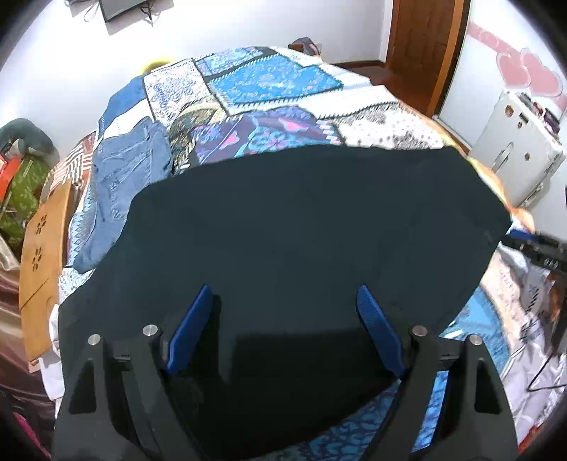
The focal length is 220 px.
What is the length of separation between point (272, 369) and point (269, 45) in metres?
1.739

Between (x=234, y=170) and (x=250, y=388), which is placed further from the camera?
(x=234, y=170)

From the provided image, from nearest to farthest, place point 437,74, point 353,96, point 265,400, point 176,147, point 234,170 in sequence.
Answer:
point 265,400 → point 234,170 → point 176,147 → point 353,96 → point 437,74

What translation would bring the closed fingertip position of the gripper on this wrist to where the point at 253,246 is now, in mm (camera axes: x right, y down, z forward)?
(-20, -23, 14)

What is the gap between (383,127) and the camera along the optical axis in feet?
1.019

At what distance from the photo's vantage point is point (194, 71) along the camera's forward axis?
18.65 inches

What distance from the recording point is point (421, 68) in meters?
1.250

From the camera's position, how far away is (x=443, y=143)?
0.302m

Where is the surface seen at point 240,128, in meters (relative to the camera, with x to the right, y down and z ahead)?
(-0.060, -0.136, 0.269)

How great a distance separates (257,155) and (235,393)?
0.617 ft

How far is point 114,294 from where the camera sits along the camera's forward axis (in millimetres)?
142

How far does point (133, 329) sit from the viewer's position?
122 mm

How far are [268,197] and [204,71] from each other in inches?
22.70

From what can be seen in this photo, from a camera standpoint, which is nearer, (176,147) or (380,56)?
(176,147)

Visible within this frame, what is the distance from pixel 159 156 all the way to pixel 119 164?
0.133 meters

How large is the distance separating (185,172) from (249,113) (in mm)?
170

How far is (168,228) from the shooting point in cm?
16.1

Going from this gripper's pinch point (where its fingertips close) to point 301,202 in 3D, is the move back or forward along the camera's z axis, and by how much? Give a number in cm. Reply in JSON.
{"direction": "forward", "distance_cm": 3.1}

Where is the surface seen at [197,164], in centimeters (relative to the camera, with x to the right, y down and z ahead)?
(-9.9, -7.3, 22.7)

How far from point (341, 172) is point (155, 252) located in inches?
6.64

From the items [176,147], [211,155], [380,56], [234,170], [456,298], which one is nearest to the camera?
[456,298]

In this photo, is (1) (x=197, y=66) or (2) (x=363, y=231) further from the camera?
(1) (x=197, y=66)

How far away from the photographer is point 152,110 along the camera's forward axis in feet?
1.406

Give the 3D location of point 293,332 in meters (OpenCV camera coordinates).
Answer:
(0.005, 0.059, 0.114)

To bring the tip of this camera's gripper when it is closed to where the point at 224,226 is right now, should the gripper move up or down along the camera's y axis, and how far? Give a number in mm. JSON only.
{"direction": "up", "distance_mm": 37}

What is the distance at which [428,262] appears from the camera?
0.447 feet

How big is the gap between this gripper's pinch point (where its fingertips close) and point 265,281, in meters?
0.012
